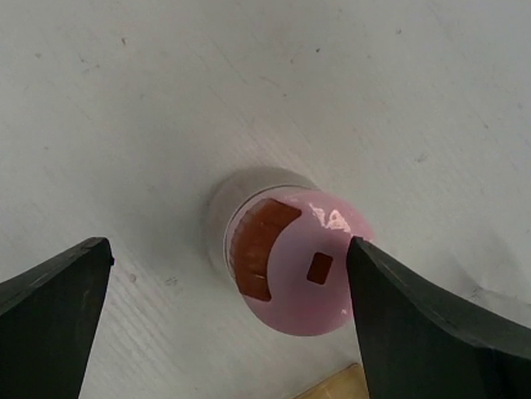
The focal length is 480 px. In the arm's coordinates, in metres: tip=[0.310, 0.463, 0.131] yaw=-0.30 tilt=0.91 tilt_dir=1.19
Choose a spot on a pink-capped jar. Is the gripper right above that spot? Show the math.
Pink-capped jar: at (285, 255)
Going straight down, the gripper lands at: (227, 248)
Offset right in the picture ≈ 0.017 m
Offset up in the picture ≈ -0.001 m
Picture right, in the arm's axes = (cos(yaw), sin(yaw)) = (cos(-0.30), sin(-0.30)) = (0.955, -0.296)
Picture up, in the arm's axes = (-sin(yaw), cos(yaw)) = (0.296, 0.955)
Move = offset right × picture right + offset up × picture up = 0.017 × (0.955, -0.296) + (-0.001) × (0.296, 0.955) = (0.016, -0.006) m
Goal = tip + move = (0.310, 0.463) + (0.016, -0.006) = (0.326, 0.457) m
Distance to move = √(0.016² + (-0.006)²) = 0.017 m
Lined up (within 0.02 m)? 0.017 < 0.02, so yes
